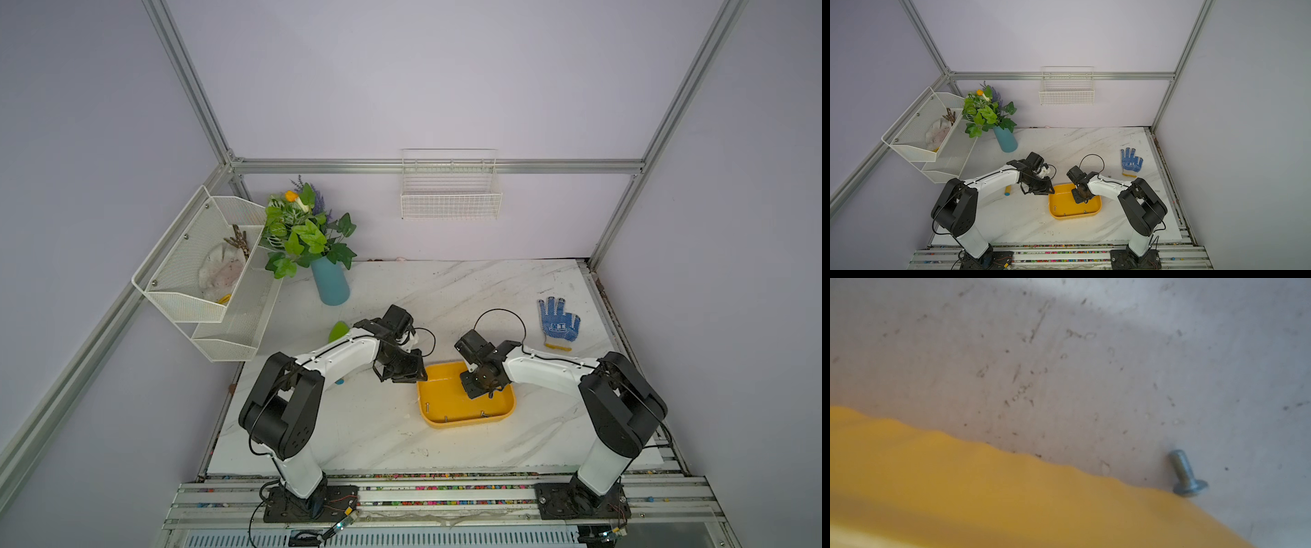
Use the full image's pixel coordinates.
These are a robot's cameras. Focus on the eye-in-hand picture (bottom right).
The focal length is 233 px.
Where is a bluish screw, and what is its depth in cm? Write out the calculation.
Pixel: (1186, 474)
Opposite edges: (1169, 459), (1196, 495)
Apparent size = sqrt((1196 - 1169)^2 + (495 - 459)^2) = 45 px
Physical size: about 1.7 cm
Depth = focal length * physical size / apparent size = 233 * 1.7 / 45 = 8.8 cm
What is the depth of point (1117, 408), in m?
0.089
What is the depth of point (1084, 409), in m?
0.088
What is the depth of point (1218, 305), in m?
0.082
